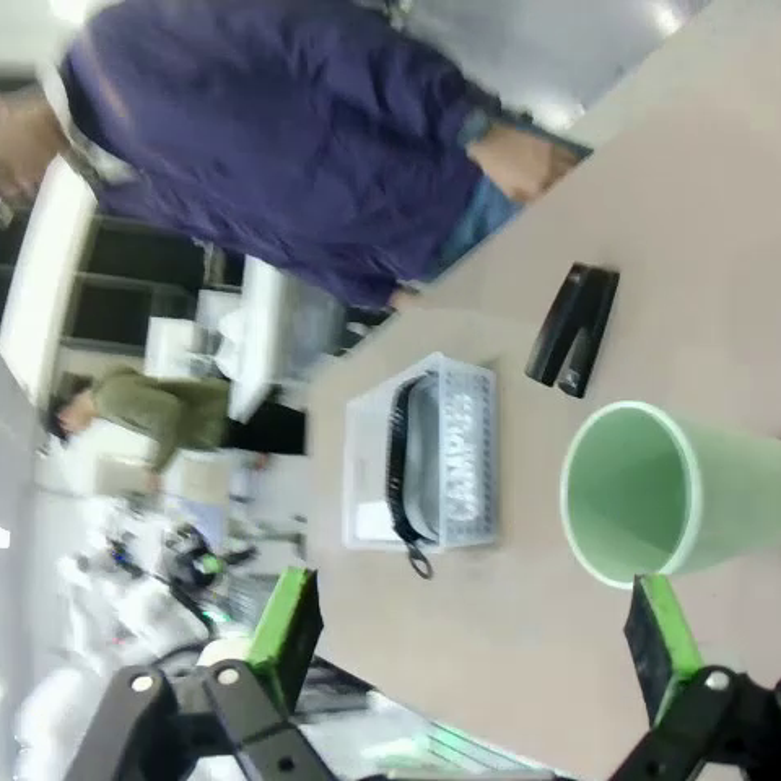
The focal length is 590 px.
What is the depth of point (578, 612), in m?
0.498
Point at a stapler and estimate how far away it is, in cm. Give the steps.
Pixel: (571, 331)
Edge pixels: (553, 385), (593, 266)
Span in the image = √((593 − 553)² + (385 − 266)²) = 126 px
Real span ≈ 11.0 cm
Distance = focal length × real span ÷ span in the image = 590 × 11.0 ÷ 126 = 51.5 cm
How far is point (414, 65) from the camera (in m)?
0.576
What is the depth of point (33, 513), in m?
4.256
